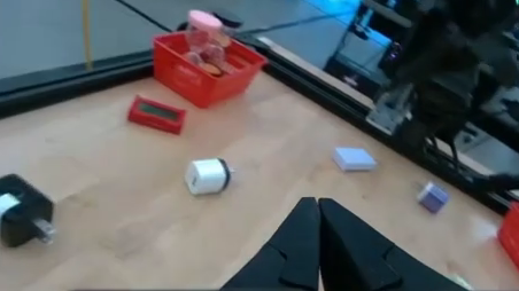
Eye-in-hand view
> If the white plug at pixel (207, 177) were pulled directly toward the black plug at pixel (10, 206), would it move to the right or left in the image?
left
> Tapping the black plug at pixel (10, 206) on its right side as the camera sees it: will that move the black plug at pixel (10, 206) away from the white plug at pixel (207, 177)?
yes
